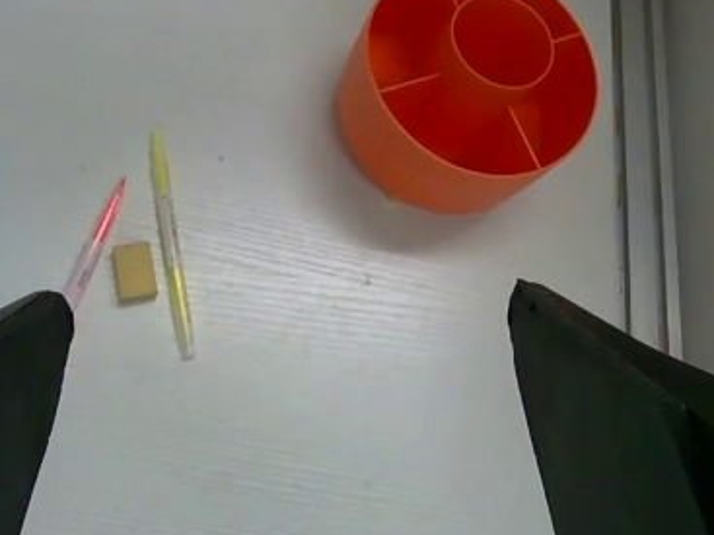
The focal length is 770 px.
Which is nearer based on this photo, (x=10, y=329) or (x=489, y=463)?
(x=10, y=329)

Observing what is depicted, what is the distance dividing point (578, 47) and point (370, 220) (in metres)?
0.172

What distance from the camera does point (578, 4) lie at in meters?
0.606

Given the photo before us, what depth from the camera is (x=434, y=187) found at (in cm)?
45.8

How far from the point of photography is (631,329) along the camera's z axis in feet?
1.803

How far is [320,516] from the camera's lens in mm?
454

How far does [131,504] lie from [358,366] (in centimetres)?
15.4

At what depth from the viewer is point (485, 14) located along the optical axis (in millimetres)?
442

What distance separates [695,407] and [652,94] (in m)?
0.583

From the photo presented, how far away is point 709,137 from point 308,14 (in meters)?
0.319

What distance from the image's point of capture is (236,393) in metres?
0.458

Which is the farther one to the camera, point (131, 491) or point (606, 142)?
point (606, 142)

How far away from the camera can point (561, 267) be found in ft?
1.770

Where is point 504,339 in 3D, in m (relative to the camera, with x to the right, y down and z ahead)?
(0.096, 0.046, 0.514)

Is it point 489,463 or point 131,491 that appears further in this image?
point 489,463

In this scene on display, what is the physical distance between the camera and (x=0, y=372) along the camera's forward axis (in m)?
0.116

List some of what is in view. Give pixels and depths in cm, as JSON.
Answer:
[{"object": "metal rail", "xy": [633, 121], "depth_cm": 59.9}]

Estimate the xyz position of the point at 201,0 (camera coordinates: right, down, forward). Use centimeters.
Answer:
(-10.8, -18.5, 51.5)
